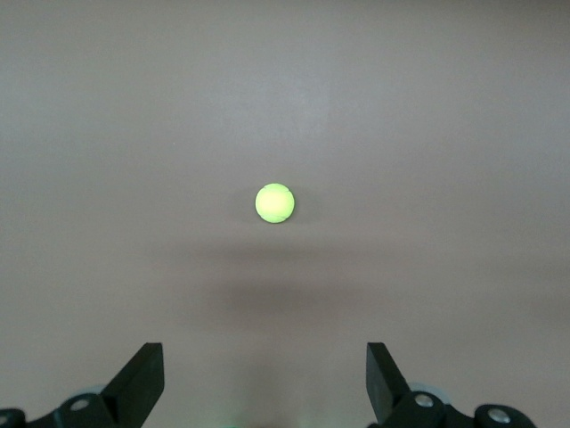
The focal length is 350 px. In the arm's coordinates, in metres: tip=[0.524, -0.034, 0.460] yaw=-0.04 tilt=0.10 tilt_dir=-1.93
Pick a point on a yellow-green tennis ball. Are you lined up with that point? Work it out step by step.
Yellow-green tennis ball: at (273, 201)
Where the gripper would land: (289, 208)
Offset right in the image ≈ -0.026 m
Offset up in the image ≈ 0.014 m
Image right, in the arm's axes = (cos(yaw), sin(yaw)) = (cos(-0.04), sin(-0.04)) = (0.999, -0.040)
Image up, in the arm's axes = (-sin(yaw), cos(yaw)) = (0.040, 0.999)
Move = offset right × image right + offset up × image up = -0.026 × (0.999, -0.040) + 0.014 × (0.040, 0.999) = (-0.025, 0.015) m
New position = tip + move = (0.524, -0.034) + (-0.025, 0.015) = (0.499, -0.019) m
Length of the move = √((-0.025)² + 0.015²) = 0.029 m
Lined up (within 0.02 m)? 0.029 ≥ 0.02, so no
